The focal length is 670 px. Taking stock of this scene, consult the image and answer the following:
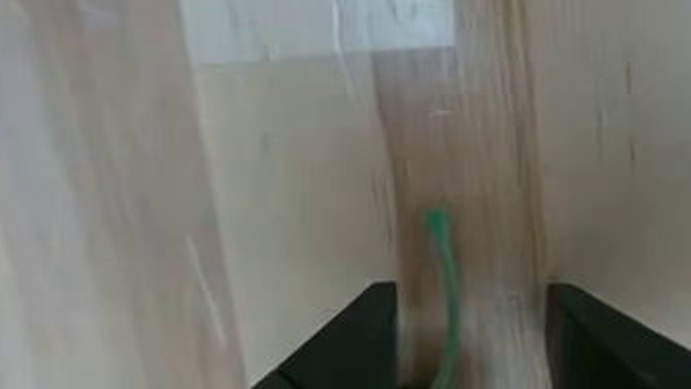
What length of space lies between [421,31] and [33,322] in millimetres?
94

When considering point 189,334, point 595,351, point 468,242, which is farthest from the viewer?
point 189,334

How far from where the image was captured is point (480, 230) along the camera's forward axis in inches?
4.22

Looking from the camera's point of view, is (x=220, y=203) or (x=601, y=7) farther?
(x=220, y=203)

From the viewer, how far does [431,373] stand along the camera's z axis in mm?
118

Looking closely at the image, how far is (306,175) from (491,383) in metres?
0.049

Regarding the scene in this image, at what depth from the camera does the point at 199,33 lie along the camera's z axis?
0.109m

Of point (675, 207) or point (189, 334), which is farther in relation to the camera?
point (189, 334)

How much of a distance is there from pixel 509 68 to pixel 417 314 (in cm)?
4.5

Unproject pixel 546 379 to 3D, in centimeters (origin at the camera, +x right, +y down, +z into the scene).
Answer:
(3.5, 3.2, 11.3)

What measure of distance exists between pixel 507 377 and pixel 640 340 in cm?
3.8

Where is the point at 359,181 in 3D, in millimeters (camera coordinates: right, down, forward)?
(3, -2, 110)

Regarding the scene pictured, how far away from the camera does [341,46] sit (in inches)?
4.10

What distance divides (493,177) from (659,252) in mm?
29

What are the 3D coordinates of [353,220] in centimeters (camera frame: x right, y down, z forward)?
(0.2, 0.4, 11.2)

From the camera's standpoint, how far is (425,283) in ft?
0.370

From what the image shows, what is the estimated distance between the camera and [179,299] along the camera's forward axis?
0.416 feet

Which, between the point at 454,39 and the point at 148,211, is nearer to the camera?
the point at 454,39

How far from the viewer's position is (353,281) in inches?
4.57

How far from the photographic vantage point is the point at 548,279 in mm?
107

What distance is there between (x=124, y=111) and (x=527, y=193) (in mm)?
68

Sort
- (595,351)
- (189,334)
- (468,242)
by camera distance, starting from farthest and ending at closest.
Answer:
(189,334) → (468,242) → (595,351)

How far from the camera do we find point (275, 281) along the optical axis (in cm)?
12.0
